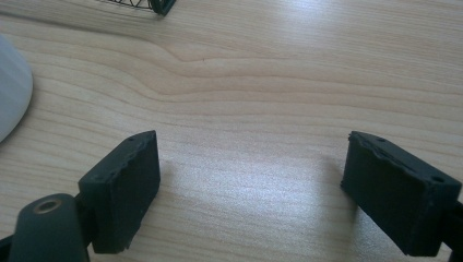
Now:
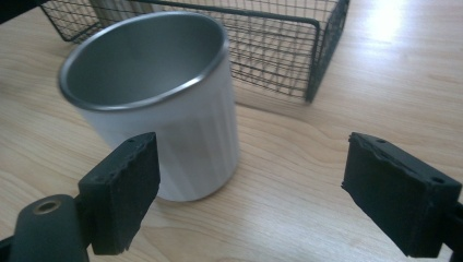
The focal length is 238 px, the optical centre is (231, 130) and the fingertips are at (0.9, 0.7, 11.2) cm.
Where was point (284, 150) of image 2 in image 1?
[112, 84]
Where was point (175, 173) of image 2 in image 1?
out of view
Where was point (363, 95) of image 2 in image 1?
[235, 2]
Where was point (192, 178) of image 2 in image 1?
out of view
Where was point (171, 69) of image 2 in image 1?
out of view
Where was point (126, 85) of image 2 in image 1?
out of view
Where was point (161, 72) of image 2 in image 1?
out of view
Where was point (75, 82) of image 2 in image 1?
out of view
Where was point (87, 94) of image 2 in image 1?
out of view
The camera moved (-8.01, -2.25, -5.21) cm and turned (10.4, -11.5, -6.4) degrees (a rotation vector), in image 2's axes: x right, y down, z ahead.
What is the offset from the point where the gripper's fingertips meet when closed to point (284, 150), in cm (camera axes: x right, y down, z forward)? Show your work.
Match in image 1: (112, 84)
Lens distortion: small
Corrected for the turn = (112, 84) rotated by (-10.4, 11.5, 6.4) degrees = (172, 120)
Shift in x = 172 - 284 = -112 px
Pixels from centre = 172 - 231 = -59 px
Depth = (focal length * move right - pixels from centre * move ahead) / shift = (238 * (-8.01) - (-59) * (-5.21)) / (-112) = (-1906.38 - 307.39) / (-112) = -2213.77 / (-112) = 19.8 cm
Right of the camera = (x - centre x) * depth / focal length = (284 - 231) * 19.8 / 238 = 4.4 cm
Down from the camera = (y - centre y) * depth / focal length = (150 - 130) * 19.8 / 238 = 1.7 cm
From the fingertips = (right, down, depth) - fingertips = (4.4, 1.7, 19.8) - (0.9, 0.7, 11.2) = (3.5, 1.0, 8.6) cm
Between the fingers? no
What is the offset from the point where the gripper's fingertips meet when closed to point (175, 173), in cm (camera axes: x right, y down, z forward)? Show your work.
Match in image 1: out of view, so can't triangulate
Depth ≈ 13.5 cm
Right of the camera = (x - centre x) * depth / focal length = (175 - 231) * 13.5 / 238 = -3.2 cm
Down from the camera = (y - centre y) * depth / focal length = (173 - 130) * 13.5 / 238 = 2.4 cm
From the fingertips = (right, down, depth) - fingertips = (-3.2, 2.4, 13.5) - (0.9, 0.7, 11.2) = (-4.1, 1.7, 2.3) cm
Between the fingers? no
